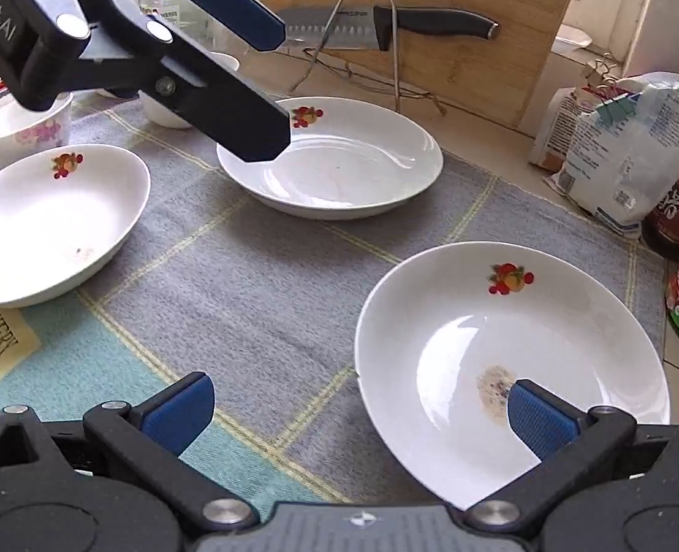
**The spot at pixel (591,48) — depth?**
I'd estimate 44.6 centimeters.

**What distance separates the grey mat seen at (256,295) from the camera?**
Looks like 27.8 centimeters.

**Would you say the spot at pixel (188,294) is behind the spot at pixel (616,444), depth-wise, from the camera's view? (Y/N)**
Y

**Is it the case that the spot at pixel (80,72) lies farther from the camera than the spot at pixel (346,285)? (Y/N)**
N

